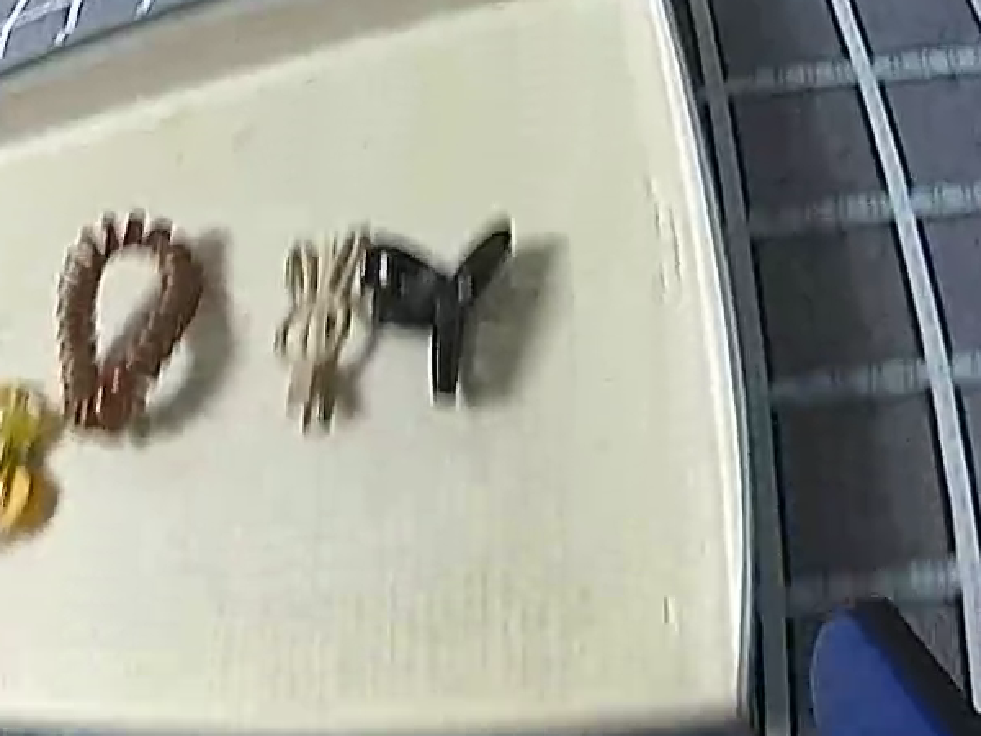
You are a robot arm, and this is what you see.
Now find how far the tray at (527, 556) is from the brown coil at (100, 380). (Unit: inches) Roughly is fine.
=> roughly 5 inches
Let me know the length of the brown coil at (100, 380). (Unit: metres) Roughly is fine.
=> roughly 0.06 metres
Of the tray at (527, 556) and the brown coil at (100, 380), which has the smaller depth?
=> the tray
